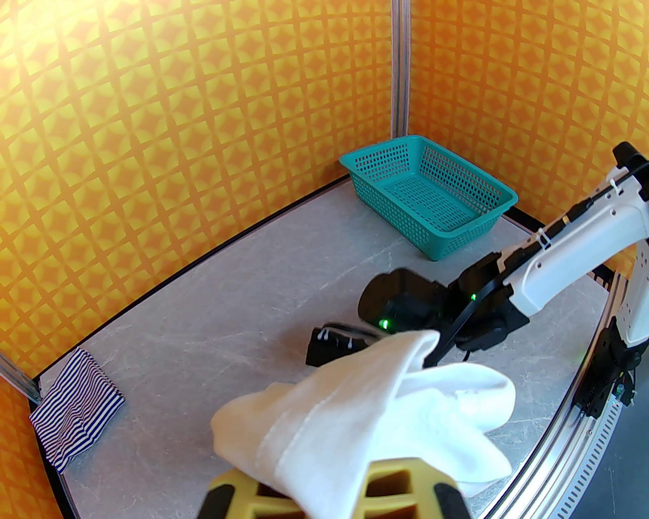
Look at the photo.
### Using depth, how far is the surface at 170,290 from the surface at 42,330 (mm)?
320

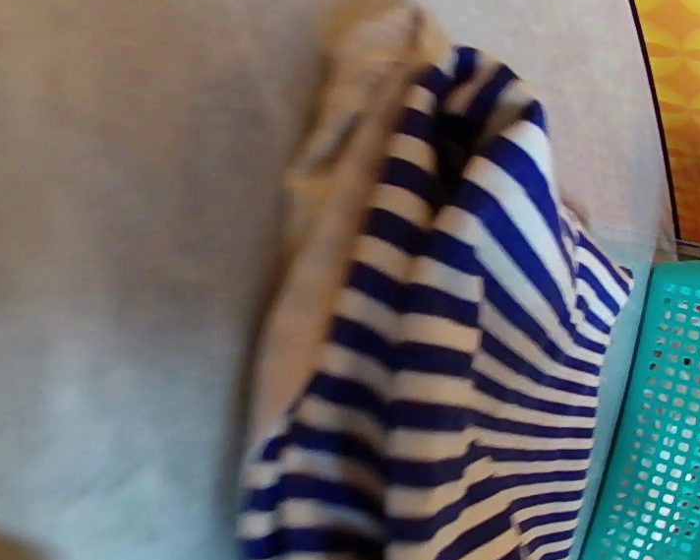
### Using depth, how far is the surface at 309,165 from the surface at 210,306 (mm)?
32

